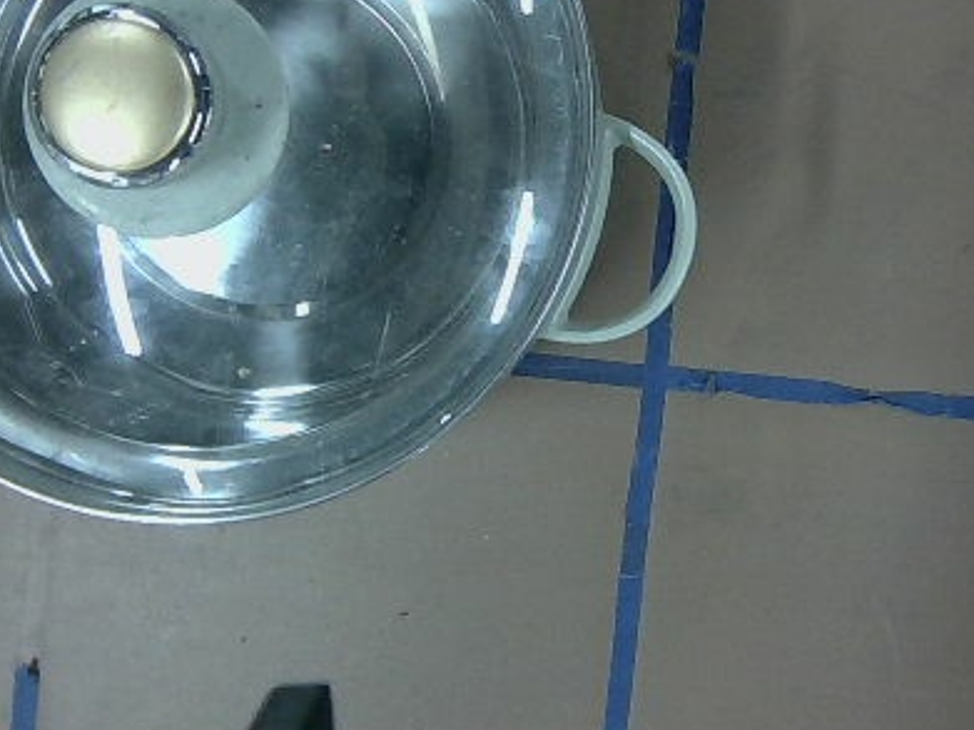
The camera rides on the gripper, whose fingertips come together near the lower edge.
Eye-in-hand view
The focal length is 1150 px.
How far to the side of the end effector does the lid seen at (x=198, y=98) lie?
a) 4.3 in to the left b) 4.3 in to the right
a
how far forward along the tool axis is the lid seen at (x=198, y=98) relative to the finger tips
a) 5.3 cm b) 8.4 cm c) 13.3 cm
c
